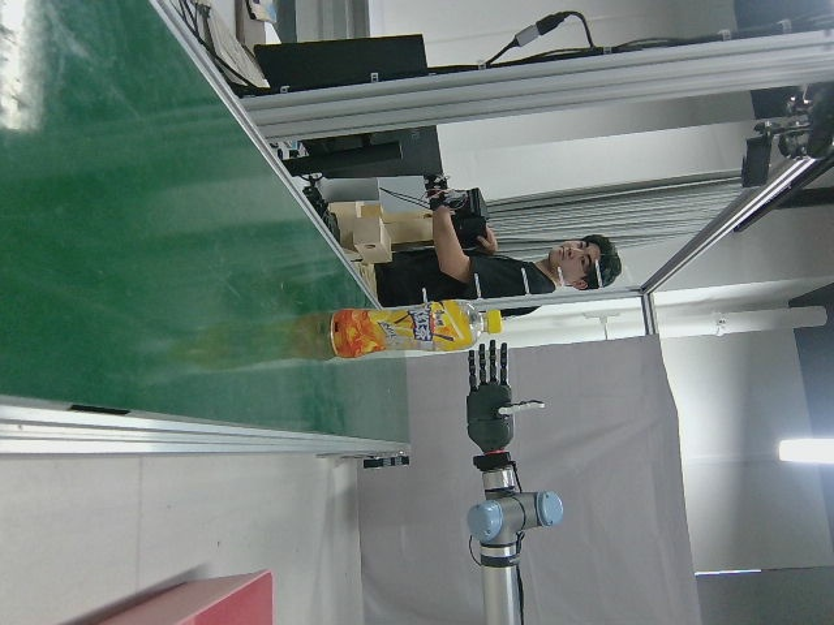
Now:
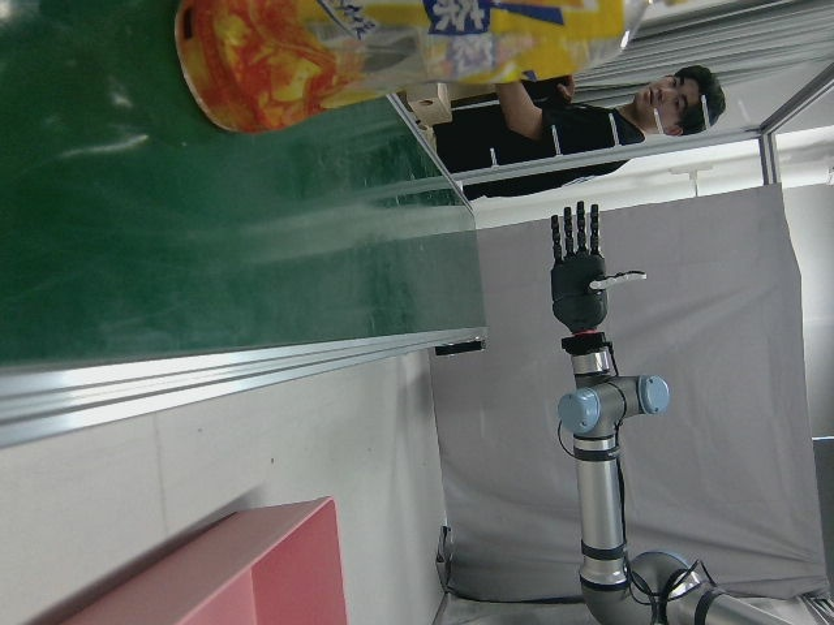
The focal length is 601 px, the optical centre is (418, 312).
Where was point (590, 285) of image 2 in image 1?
[499, 411]
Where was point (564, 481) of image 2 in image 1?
[474, 595]
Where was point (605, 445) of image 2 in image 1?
[506, 552]
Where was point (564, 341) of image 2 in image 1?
[476, 459]
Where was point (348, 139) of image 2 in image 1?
[313, 293]
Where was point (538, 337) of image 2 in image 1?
[457, 457]
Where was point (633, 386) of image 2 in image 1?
[532, 500]
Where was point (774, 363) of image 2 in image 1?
[658, 489]
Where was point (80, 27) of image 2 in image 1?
[200, 255]
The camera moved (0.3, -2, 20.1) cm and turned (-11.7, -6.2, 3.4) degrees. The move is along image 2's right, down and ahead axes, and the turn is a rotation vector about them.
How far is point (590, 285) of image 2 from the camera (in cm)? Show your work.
In image 1: (499, 411)
Lens distortion: small
With the camera's turn undone = (499, 411) rotated by (11.7, 6.2, -3.4) degrees = (567, 281)
Parallax in x = 567 - 590 = -23 px
Pixels from centre = 567 - 418 = 149 px
Depth = (focal length × move right - pixels from centre × move ahead) / parallax = (601 × 0.3 - 149 × 20.1) / (-23) = (180.3 - 2994.9) / (-23) = -2814.6 / (-23) = 122.4 cm
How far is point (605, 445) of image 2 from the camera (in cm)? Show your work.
In image 1: (506, 552)
Lens distortion: small
With the camera's turn undone = (506, 552) rotated by (11.7, 6.2, -3.4) degrees = (577, 415)
Parallax in y = 415 - 445 = -30 px
Pixels from centre = 415 - 312 = 103 px
Depth = (focal length × move down - pixels from centre × move ahead) / parallax = (601 × (-2) - 103 × 20.1) / (-30) = (-1202 - 2070.3) / (-30) = -3272.3 / (-30) = 109.1 cm
